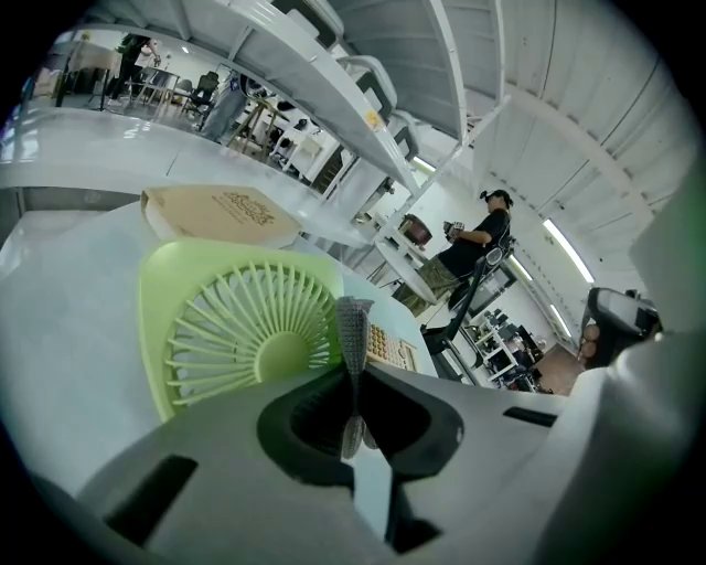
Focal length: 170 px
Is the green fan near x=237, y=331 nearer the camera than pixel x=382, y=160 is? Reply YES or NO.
YES

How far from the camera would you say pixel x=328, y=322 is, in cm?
12.6 centimeters

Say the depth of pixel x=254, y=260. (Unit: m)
0.084 meters

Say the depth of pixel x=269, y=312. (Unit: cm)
8.6 centimeters

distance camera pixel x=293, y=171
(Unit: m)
3.001 meters

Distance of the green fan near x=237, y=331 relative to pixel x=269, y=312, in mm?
20 millimeters

